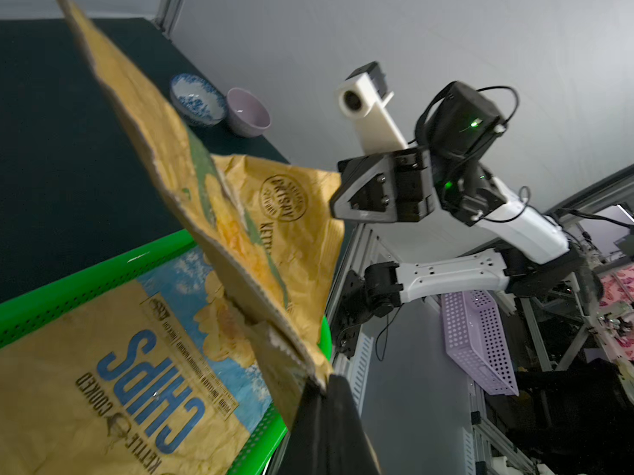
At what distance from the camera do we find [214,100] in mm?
641

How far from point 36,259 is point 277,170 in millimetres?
329

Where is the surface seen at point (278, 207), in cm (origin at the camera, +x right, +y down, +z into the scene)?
(-3.2, -2.4, 24.4)

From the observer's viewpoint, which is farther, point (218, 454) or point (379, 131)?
point (218, 454)

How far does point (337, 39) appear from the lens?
634 millimetres

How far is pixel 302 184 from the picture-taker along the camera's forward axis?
0.247m

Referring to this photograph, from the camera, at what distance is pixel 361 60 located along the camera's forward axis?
0.641 meters

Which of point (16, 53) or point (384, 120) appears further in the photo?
point (16, 53)

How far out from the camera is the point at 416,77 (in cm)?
62.4

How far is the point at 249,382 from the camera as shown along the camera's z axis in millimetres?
355

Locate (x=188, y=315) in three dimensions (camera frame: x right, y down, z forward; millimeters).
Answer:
(-149, 85, 345)

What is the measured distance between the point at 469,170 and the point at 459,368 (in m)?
0.719

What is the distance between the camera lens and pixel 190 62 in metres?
0.713

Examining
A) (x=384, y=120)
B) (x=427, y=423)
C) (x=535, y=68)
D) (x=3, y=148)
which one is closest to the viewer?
(x=384, y=120)

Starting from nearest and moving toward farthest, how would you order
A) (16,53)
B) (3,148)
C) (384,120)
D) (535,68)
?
(384,120) < (3,148) < (16,53) < (535,68)

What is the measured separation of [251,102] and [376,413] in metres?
0.716

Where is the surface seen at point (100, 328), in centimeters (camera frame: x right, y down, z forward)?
(-21.3, 8.4, 29.4)

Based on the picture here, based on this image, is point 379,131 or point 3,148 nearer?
point 379,131

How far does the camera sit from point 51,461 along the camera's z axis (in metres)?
0.241

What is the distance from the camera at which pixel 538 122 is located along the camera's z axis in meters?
0.599

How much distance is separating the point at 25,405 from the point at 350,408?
0.315m

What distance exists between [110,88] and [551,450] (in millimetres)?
2622

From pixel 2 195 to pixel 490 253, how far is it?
75.3 centimetres
